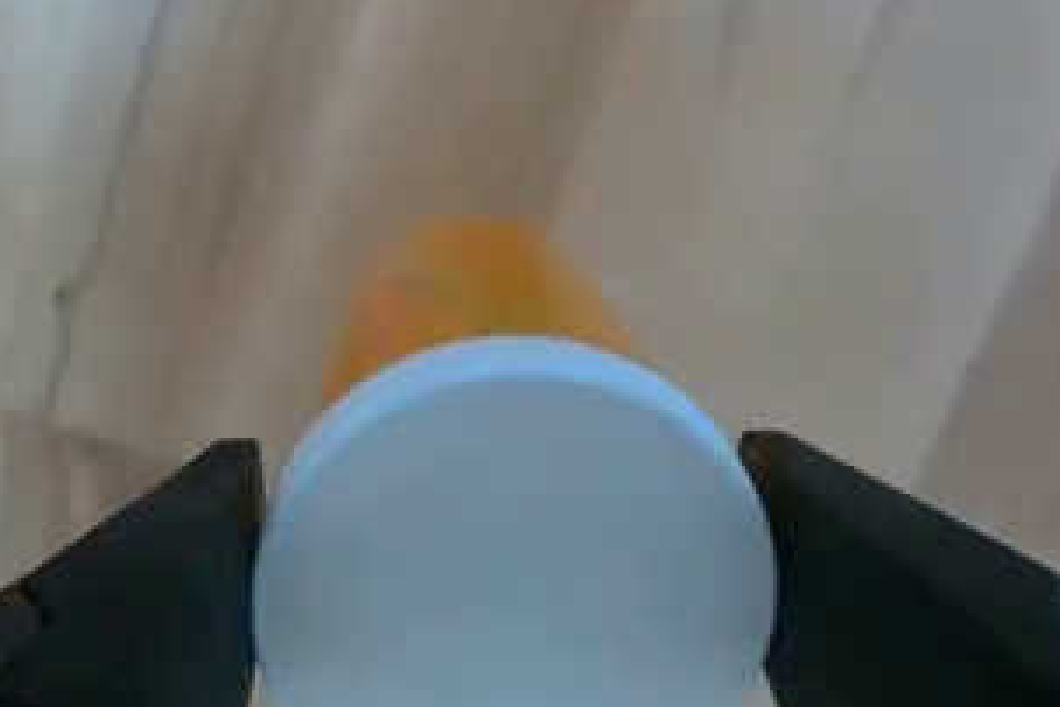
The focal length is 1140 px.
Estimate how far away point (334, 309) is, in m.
0.21
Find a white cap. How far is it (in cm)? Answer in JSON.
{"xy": [512, 568], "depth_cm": 9.2}
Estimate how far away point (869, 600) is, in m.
0.08
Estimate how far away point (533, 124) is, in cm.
20.1
